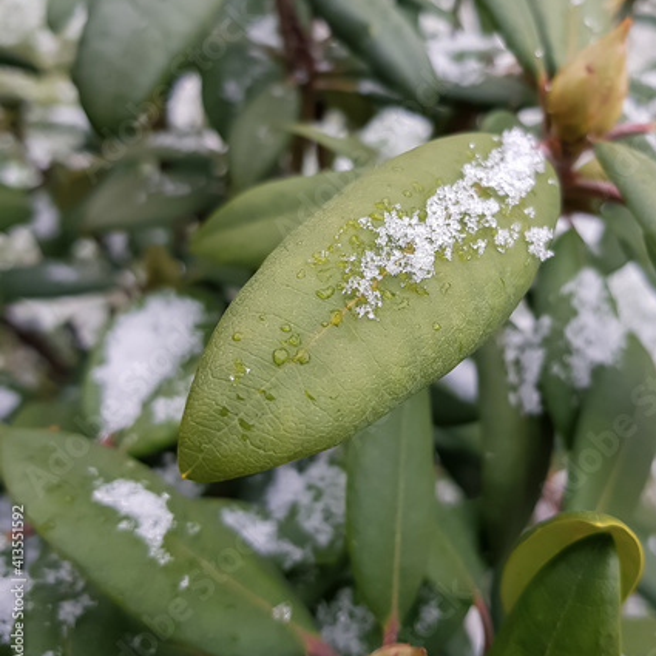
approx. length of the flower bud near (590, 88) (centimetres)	2.8
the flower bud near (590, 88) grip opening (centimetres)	1.4
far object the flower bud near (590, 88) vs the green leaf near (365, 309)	flower bud
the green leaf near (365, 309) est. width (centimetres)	3.2
